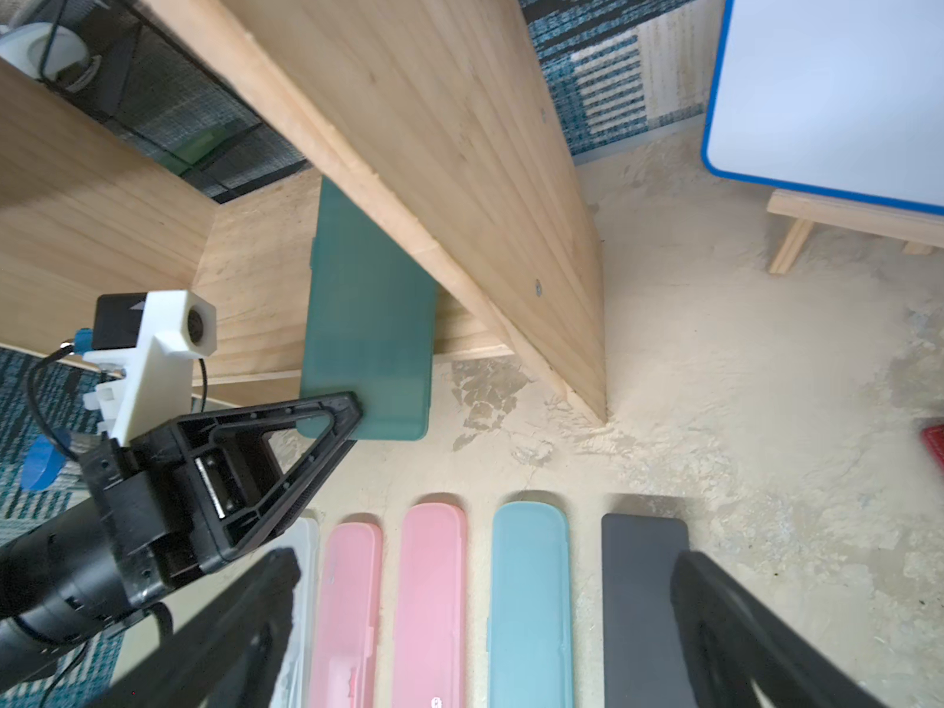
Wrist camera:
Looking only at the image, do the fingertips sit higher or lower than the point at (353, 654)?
higher
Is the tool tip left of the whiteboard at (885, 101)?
yes
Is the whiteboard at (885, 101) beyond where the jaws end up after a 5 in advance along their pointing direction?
yes
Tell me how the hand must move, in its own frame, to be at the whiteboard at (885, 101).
9.8 in to the right, then 4.2 in up, then 8.9 in forward
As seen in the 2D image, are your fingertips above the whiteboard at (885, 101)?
no
